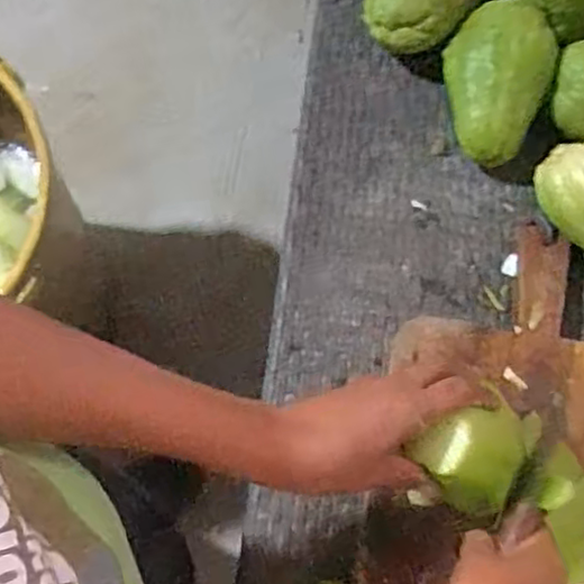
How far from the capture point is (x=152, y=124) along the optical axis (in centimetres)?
161.1

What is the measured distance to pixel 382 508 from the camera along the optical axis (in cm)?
59.0

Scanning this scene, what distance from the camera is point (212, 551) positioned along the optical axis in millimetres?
593

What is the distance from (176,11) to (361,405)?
1.368 meters

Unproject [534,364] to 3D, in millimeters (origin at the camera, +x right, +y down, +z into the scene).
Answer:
(201, 60, 608)

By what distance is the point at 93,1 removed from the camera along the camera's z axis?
162.8 centimetres

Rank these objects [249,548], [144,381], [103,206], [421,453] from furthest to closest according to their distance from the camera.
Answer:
[103,206] > [249,548] > [421,453] > [144,381]

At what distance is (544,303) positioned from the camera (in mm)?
620

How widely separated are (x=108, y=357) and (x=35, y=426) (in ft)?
0.164

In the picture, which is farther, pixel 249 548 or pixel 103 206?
pixel 103 206

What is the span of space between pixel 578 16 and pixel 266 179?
0.925 meters

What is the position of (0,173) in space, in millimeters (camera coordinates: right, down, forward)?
(-426, -173, 1107)

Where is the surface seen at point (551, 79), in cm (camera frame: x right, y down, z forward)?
(22.4, -18.3, 63.8)

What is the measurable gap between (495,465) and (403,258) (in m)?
0.234

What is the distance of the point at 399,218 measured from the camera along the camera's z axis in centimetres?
67.7

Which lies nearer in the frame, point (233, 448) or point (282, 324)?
point (233, 448)

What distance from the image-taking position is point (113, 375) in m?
0.398

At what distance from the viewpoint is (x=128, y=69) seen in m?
1.633

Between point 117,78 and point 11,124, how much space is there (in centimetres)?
57.4

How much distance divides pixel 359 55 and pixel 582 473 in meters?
0.424

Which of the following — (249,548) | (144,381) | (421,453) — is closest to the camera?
(144,381)

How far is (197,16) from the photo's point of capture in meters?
1.601

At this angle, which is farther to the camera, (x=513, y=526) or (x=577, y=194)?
(x=577, y=194)
